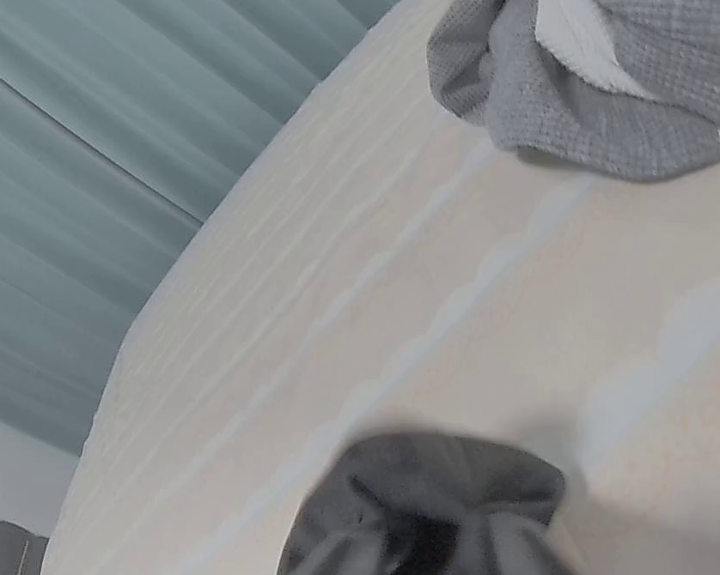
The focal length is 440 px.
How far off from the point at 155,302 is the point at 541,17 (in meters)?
1.111

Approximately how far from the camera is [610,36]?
0.399 ft

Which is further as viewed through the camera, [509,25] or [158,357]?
[158,357]

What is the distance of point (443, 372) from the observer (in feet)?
0.515

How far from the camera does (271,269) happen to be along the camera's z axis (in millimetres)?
395

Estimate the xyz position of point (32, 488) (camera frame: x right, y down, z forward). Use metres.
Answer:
(-1.653, 0.970, 1.858)

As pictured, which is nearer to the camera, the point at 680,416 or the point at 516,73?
the point at 680,416

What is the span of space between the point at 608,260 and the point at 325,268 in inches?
7.88

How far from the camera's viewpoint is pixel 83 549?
465mm

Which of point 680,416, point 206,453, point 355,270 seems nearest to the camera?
point 680,416

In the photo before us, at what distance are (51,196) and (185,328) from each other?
45.39 inches

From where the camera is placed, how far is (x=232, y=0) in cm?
107.3

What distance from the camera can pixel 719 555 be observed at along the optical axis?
6.2 cm

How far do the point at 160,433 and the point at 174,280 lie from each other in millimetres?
628

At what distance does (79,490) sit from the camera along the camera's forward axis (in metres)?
0.693

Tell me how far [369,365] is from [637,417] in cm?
12.1

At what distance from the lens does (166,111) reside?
1224 mm

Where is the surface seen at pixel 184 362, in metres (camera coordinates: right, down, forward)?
(-0.194, 0.081, 0.477)

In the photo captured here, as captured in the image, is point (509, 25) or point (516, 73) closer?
point (516, 73)

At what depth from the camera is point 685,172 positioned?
115mm

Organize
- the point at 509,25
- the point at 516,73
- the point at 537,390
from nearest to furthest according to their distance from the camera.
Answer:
the point at 537,390, the point at 516,73, the point at 509,25

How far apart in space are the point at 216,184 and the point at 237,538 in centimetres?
130.1

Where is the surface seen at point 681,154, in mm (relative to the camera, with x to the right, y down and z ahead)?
(97, -41, 111)
